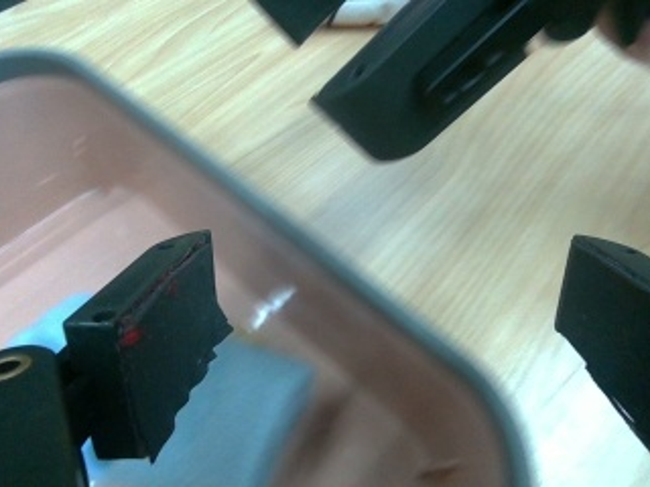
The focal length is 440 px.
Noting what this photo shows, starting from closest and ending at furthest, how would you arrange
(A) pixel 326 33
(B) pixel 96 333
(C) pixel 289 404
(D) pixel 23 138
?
(B) pixel 96 333 < (C) pixel 289 404 < (D) pixel 23 138 < (A) pixel 326 33

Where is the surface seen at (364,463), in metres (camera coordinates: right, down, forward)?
(0.017, 0.095, 0.189)

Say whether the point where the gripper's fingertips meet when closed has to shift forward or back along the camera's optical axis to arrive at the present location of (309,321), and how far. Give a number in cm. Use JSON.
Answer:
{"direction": "forward", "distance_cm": 9.2}

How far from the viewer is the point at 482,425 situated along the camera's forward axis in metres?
0.130

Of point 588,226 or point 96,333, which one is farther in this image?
point 588,226

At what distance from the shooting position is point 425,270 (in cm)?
23.8

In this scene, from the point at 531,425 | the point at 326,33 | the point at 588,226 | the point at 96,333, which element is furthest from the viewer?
the point at 326,33

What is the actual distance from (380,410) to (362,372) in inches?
0.79

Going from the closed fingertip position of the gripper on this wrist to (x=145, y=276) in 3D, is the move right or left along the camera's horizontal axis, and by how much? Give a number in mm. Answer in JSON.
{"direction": "left", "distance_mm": 47}

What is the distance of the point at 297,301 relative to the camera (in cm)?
19.7

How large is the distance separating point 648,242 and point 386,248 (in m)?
0.153

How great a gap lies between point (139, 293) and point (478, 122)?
0.274 m

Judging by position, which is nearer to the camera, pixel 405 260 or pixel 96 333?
pixel 96 333

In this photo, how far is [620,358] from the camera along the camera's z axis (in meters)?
0.076

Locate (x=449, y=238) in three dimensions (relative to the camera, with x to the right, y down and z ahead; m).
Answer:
(0.071, -0.003, 0.248)

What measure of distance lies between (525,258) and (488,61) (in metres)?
0.183

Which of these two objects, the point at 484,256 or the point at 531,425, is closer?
the point at 531,425

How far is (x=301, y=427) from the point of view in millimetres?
197

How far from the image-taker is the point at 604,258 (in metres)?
0.081

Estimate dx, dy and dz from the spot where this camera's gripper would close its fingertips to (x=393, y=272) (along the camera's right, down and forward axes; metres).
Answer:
(0.022, 0.008, 0.125)

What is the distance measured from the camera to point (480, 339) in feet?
0.714

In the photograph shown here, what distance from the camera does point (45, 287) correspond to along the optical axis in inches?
9.26

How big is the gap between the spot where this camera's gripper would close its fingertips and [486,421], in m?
0.056

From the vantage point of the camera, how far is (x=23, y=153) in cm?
22.8

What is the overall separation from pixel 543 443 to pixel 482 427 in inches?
3.44

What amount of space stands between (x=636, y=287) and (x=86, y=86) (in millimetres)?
218

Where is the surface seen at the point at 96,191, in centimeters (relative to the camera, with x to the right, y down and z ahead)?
(-13.4, -3.0, 26.5)
